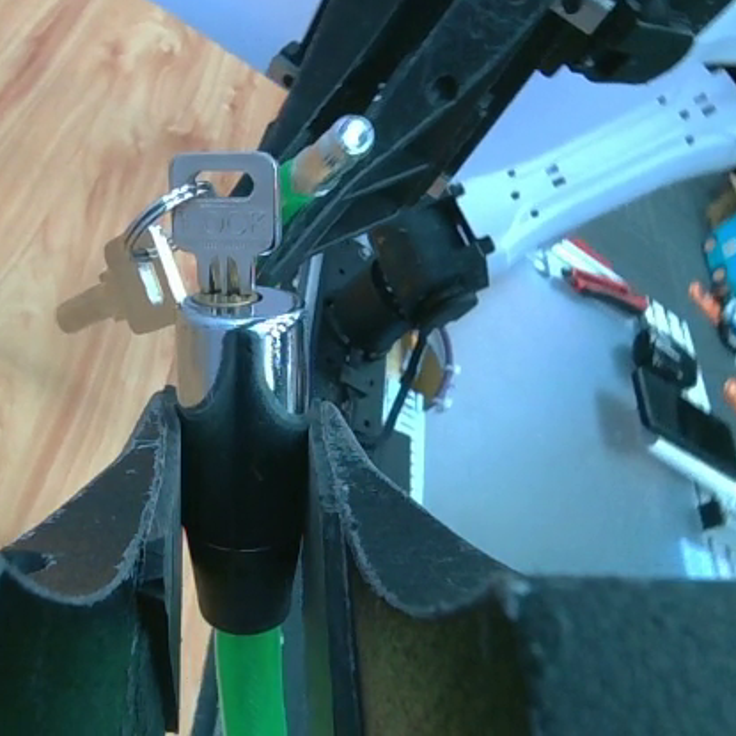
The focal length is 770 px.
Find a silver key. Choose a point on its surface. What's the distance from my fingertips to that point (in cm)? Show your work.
Where the fingertips would meet: pixel (251, 407), depth: about 14.9 cm
Silver key: pixel (226, 229), depth: about 12.3 cm
Ahead = object depth - fingertip depth = 12.3 - 14.9 = -2.6 cm
Right of the fingertips: about -0.4 cm
Down from the fingertips: about -3.1 cm
Total distance = sqrt(ahead^2 + right^2 + down^2) = sqrt((-2.6)^2 + (-0.4)^2 + (-3.1)^2) = 4.1 cm
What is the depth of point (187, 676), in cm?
42.4
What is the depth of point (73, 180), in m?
0.568
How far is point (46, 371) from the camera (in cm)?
47.5
